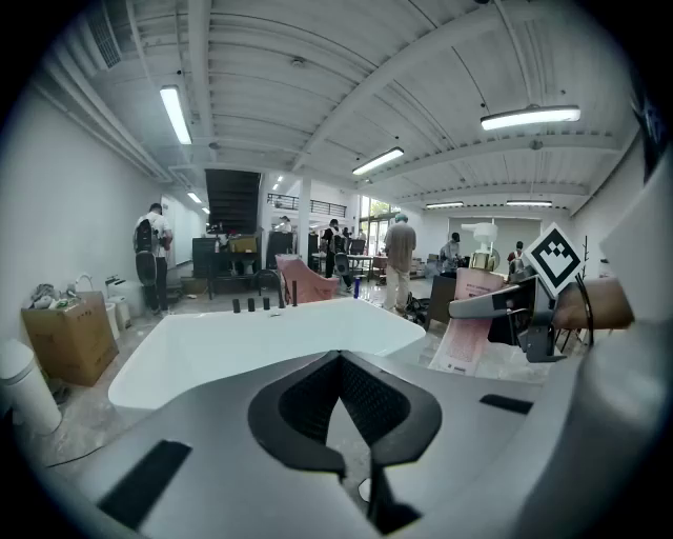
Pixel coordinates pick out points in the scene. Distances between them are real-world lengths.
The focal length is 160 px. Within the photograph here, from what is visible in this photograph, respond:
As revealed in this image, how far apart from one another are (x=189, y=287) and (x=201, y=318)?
274.1 cm

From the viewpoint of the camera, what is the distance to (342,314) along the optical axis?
1292 mm

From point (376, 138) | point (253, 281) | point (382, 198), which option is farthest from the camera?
point (382, 198)

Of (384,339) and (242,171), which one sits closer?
(384,339)

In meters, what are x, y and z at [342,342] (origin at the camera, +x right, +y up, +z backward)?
(0.046, -0.617, -1.272)

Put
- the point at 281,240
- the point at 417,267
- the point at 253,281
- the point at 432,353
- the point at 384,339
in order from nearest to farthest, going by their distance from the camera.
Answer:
the point at 384,339
the point at 432,353
the point at 253,281
the point at 281,240
the point at 417,267

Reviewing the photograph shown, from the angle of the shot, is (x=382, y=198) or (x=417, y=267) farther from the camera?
(x=417, y=267)

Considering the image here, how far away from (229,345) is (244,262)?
2975 mm

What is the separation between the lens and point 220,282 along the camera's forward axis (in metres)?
2.867

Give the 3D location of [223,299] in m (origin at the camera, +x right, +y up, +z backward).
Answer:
(-2.109, -0.553, -2.564)

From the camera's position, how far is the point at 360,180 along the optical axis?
13.384 ft

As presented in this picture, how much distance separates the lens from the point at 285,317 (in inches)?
41.78

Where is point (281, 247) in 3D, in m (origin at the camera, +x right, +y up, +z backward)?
(-1.347, 0.531, -3.707)

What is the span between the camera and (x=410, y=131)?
1.871 meters

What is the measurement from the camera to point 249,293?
305.9 cm

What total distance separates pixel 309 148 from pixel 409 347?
314.4 cm

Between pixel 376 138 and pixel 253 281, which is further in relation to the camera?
pixel 253 281

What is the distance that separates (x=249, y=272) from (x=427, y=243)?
6.168 meters

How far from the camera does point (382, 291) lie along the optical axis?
12.519 feet

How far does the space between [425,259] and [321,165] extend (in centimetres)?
510.1

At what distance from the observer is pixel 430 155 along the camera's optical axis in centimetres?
239.1

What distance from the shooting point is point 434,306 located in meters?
1.924

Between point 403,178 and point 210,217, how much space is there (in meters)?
5.415
